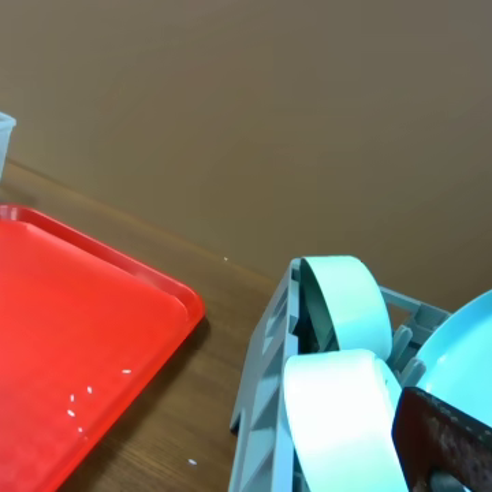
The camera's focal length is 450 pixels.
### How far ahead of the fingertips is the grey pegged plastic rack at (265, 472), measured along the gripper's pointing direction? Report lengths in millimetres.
82mm.

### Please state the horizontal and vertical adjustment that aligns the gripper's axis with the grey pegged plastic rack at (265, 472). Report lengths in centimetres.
4.2cm right, then 12.4cm down.

